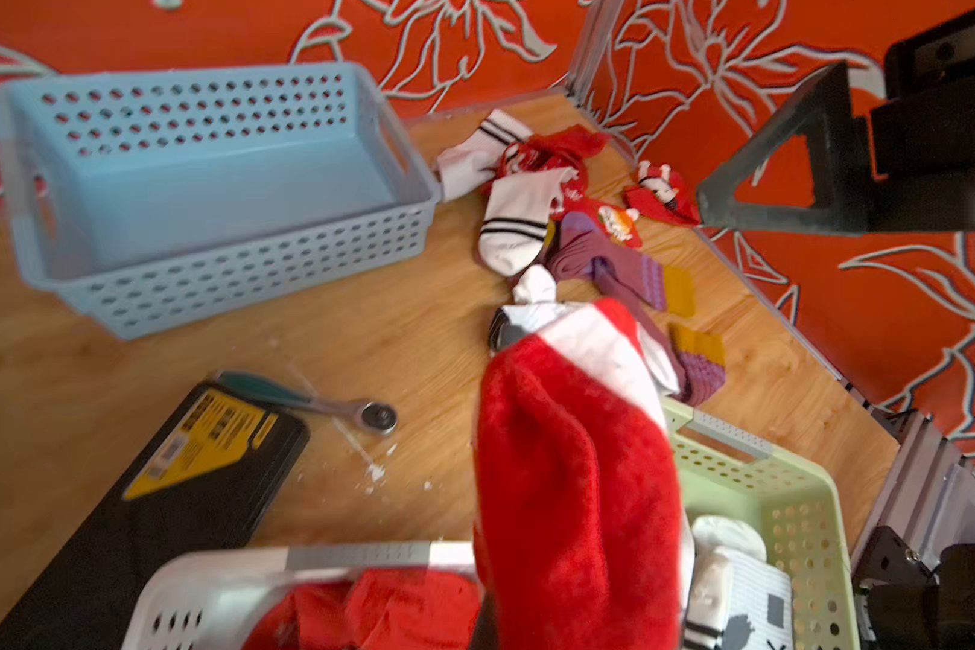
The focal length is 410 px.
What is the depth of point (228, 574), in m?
0.22
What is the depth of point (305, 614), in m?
0.26
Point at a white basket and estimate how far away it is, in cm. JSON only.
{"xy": [204, 600], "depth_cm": 25.3}
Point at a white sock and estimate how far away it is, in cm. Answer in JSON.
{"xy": [525, 193], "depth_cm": 45.3}
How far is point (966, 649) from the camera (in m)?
0.31
